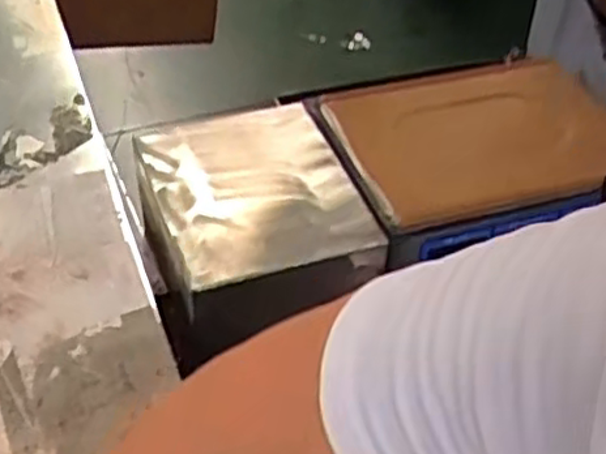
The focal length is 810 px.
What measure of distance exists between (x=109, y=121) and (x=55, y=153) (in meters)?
1.50

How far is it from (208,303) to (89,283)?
0.473 feet

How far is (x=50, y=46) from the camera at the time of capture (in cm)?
103.5

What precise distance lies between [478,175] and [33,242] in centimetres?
55.0

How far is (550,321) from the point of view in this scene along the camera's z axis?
24.7 cm

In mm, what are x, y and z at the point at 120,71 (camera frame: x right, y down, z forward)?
(-476, -408, 2127)

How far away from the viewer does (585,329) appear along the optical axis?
0.24 meters

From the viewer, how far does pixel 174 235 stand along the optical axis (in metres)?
0.79

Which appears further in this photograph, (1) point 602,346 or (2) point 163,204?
(2) point 163,204

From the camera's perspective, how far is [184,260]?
76.2 centimetres

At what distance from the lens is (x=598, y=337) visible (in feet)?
0.76

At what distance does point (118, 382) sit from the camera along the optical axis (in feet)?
2.40

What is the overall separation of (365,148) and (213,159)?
204 mm

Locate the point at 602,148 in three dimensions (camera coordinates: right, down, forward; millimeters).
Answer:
(396, -104, 1074)

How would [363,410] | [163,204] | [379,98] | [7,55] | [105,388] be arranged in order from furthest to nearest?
[7,55] → [379,98] → [163,204] → [105,388] → [363,410]

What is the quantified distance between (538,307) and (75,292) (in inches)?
24.67

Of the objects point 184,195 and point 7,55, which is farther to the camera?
point 7,55

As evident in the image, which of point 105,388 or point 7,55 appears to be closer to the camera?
point 105,388

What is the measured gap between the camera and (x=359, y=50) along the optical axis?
9.313ft

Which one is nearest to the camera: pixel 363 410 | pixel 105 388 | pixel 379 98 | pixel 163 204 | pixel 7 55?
pixel 363 410

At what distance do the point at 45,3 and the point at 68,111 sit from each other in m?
0.21

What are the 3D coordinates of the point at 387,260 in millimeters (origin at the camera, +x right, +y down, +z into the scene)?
(85, 33, 817)

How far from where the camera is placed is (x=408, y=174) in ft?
3.29
